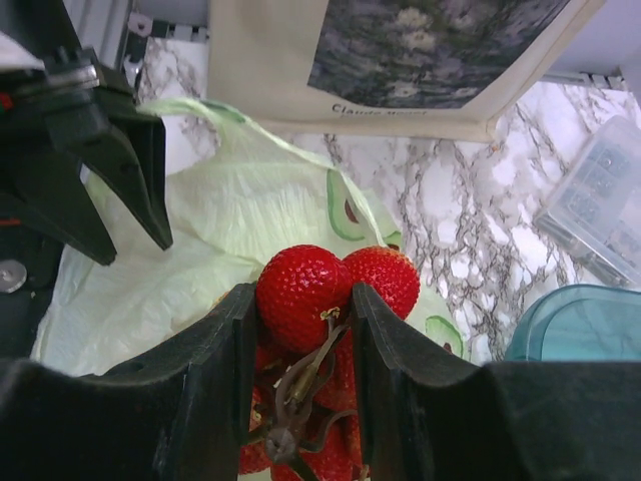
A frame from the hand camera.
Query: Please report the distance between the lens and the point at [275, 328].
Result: 13.3 cm
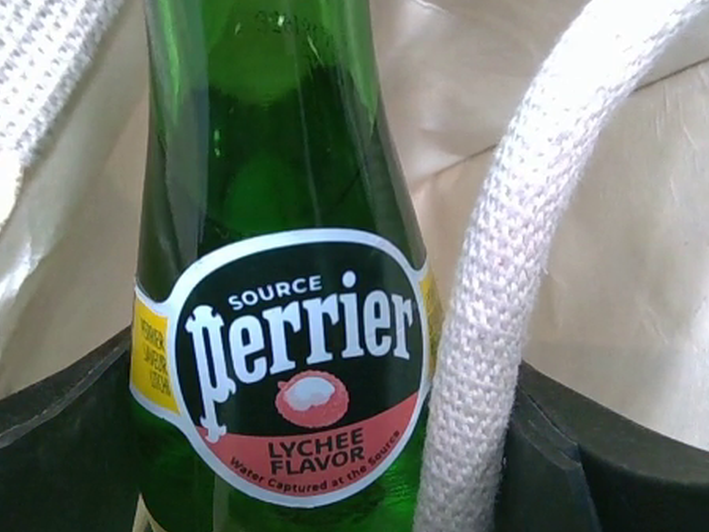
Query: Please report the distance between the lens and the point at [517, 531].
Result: 7.0 cm
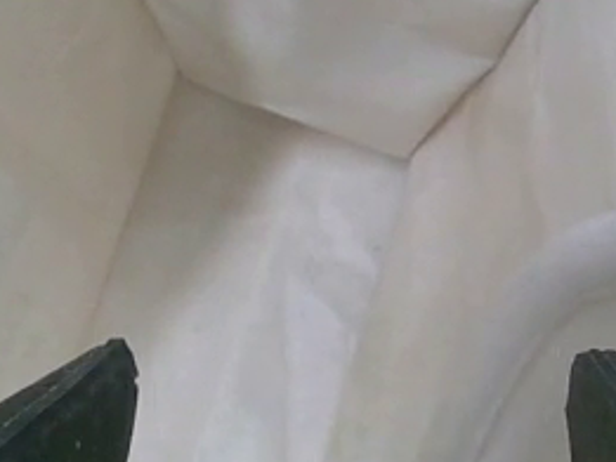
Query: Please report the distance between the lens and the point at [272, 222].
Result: 40.4 cm
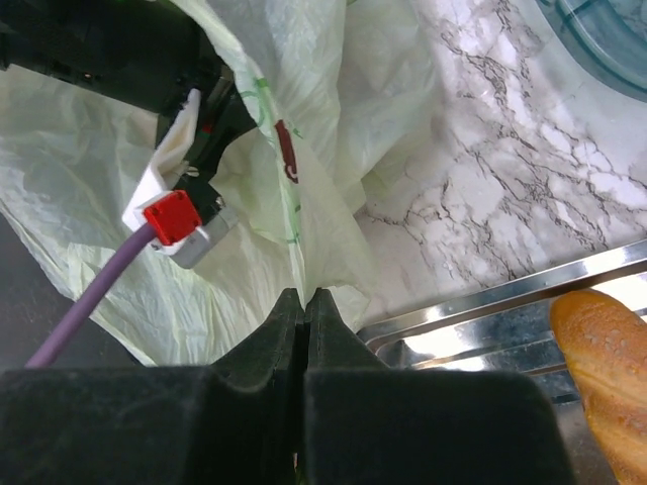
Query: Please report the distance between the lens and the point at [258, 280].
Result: 24.3 cm
